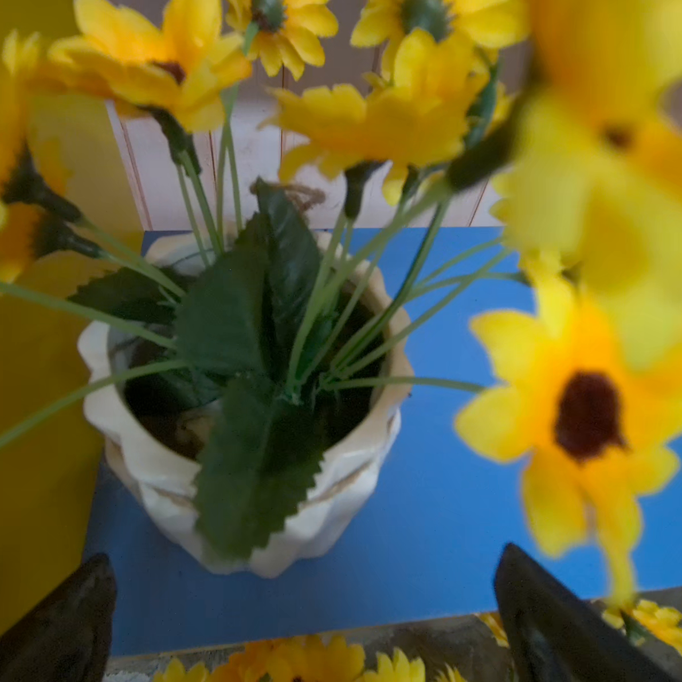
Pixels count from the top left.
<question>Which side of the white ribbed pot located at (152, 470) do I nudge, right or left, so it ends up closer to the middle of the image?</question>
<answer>Left</answer>
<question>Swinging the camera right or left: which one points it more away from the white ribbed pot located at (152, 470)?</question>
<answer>Right</answer>
